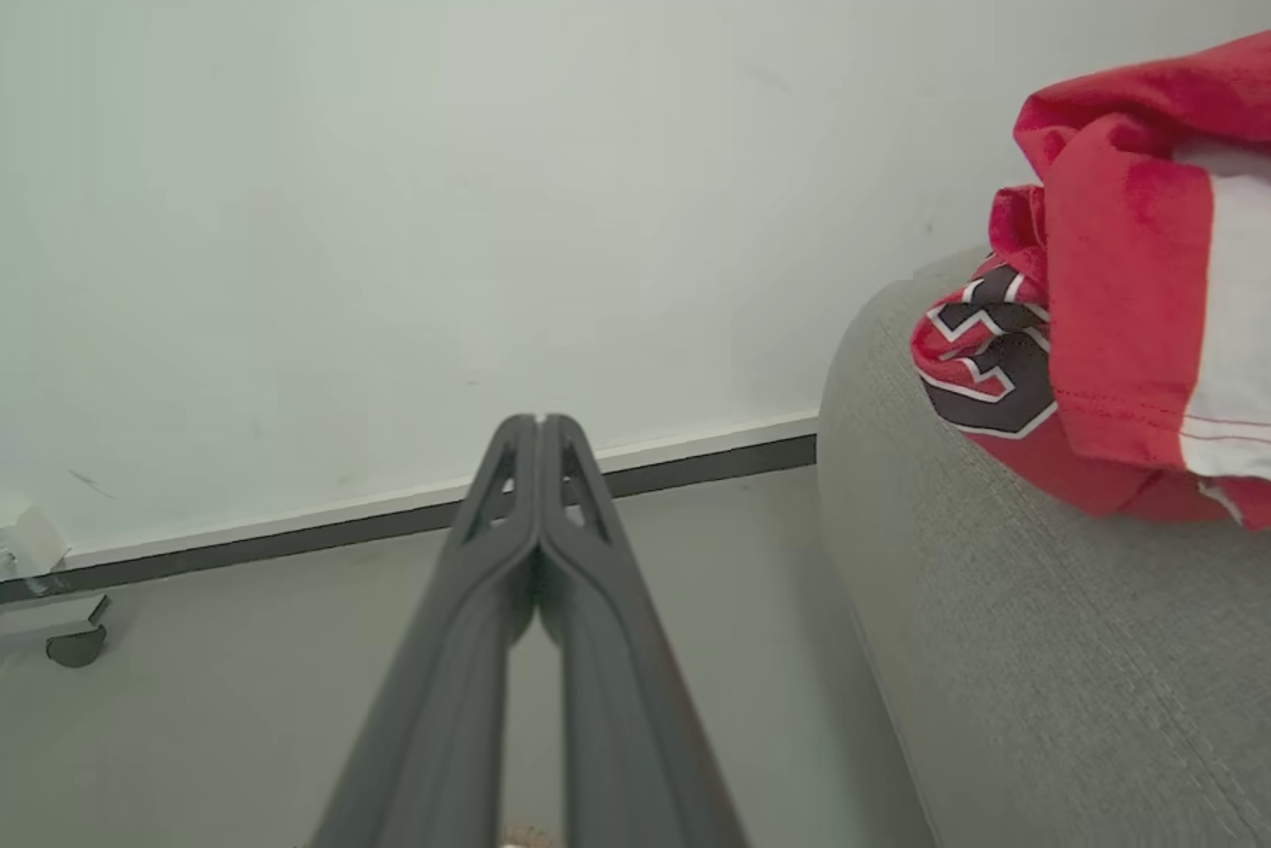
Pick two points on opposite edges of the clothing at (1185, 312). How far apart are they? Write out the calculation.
Real span ≈ 14.6 cm
Edge pixels: (1185, 57), (1185, 517)
Span in pixels = 517 − 57 = 460 px
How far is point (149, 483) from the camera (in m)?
0.88
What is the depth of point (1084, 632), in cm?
23.3
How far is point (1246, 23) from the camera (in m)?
0.53
